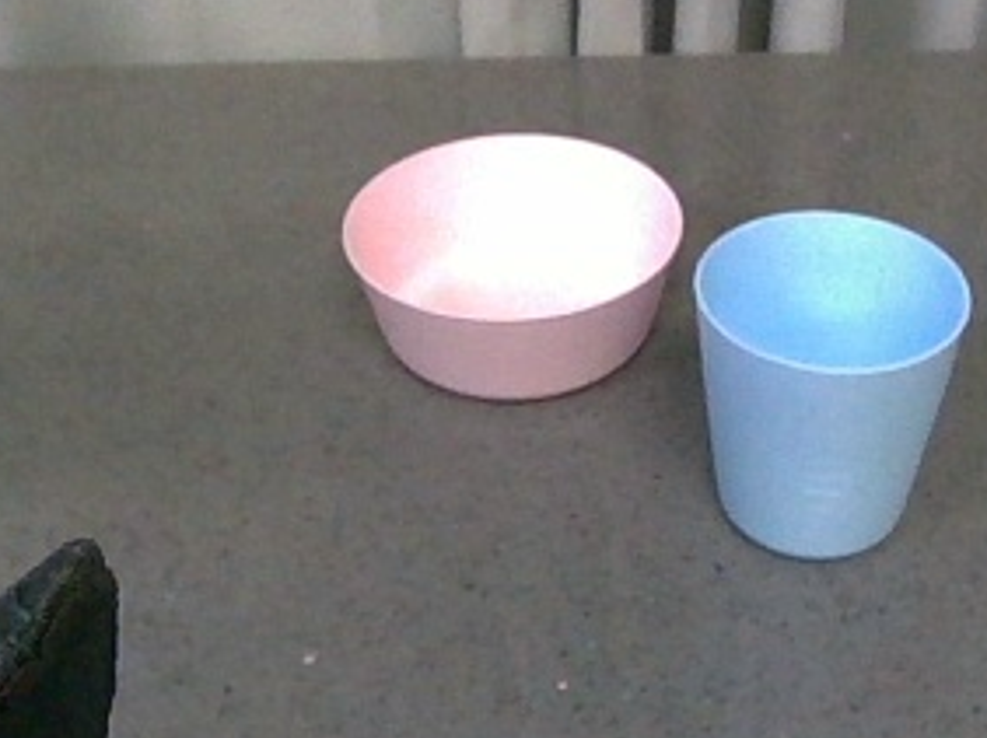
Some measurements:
(1) Width across the pink bowl, please. No need to be exact.
Solution: About 113 millimeters.
(2) Estimate how far from the lens the pink bowl is. No need to be exact.
Solution: About 553 millimeters.
